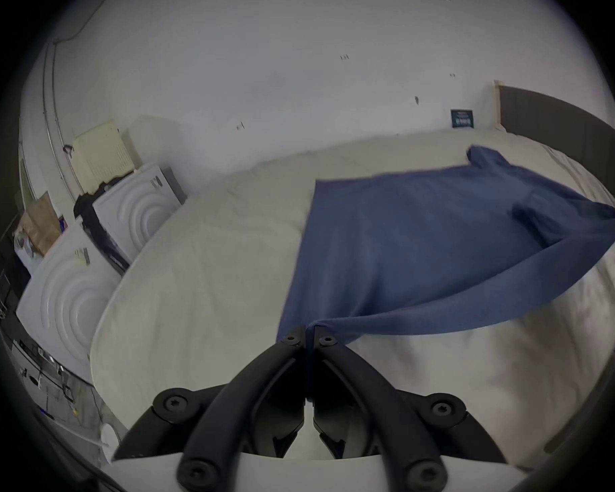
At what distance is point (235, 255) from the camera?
37.6 centimetres

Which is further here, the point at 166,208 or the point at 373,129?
the point at 166,208

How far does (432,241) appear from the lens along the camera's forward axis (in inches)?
9.43

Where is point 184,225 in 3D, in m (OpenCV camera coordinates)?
(-0.459, -0.074, 0.619)

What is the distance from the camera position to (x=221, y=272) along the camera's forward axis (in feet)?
1.149

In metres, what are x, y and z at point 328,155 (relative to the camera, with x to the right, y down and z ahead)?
(0.087, -0.371, 0.727)

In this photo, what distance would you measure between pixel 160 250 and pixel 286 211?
0.488 m

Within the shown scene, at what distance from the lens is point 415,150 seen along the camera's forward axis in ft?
1.821

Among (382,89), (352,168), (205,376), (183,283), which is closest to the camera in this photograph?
(205,376)

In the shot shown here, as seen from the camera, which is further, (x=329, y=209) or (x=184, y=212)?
(x=184, y=212)

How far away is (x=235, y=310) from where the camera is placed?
0.892 ft

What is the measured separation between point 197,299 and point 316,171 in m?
0.518

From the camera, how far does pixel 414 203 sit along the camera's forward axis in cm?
31.0

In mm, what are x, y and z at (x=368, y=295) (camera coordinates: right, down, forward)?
(70, 58, 210)

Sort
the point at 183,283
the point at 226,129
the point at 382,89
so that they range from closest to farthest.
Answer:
the point at 183,283 → the point at 382,89 → the point at 226,129

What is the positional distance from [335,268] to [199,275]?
0.289 m

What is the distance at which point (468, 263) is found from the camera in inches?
7.45

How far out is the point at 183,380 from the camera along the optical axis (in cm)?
19.6

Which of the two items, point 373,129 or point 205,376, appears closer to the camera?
point 205,376

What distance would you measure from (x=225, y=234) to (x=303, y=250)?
0.242m

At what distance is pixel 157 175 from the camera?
90.8cm

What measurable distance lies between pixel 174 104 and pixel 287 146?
31.67 inches

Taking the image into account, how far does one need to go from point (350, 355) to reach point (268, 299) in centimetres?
21.5
